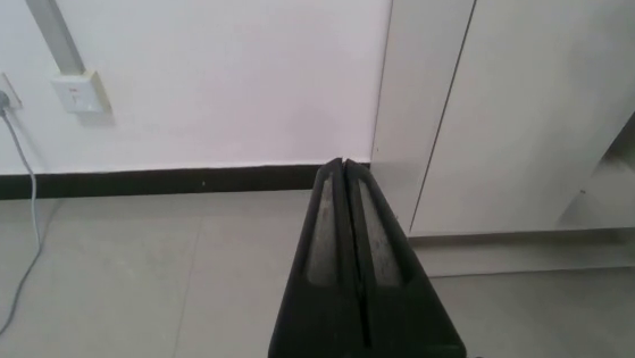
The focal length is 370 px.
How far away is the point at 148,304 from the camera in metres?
0.54

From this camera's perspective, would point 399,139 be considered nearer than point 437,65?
No

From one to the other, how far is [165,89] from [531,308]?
65.0cm

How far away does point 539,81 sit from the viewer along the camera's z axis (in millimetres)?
356

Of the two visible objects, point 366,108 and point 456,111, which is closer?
point 456,111

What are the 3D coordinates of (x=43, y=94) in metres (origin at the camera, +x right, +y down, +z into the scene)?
(-0.414, -0.127, 0.555)

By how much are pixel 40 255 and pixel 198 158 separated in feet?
0.97

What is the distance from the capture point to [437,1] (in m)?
0.36

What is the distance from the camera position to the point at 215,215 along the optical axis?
0.66 m

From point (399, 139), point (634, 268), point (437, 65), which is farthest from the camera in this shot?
point (634, 268)

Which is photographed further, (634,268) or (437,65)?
(634,268)

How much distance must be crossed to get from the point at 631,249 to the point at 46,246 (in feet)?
3.19

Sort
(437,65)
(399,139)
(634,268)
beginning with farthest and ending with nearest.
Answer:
(634,268) > (399,139) > (437,65)

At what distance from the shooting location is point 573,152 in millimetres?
421

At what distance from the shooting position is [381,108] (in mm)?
592

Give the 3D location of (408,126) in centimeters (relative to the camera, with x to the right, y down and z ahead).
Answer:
(11.3, -6.5, 46.7)

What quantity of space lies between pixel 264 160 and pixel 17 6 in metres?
0.40

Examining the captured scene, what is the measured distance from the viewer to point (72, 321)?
0.53 m

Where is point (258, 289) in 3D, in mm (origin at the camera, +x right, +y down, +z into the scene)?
(-91, 169, 565)

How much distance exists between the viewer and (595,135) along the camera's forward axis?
1.336 feet

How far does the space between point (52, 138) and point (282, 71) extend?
395 millimetres

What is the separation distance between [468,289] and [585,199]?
0.22 metres

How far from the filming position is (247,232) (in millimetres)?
634
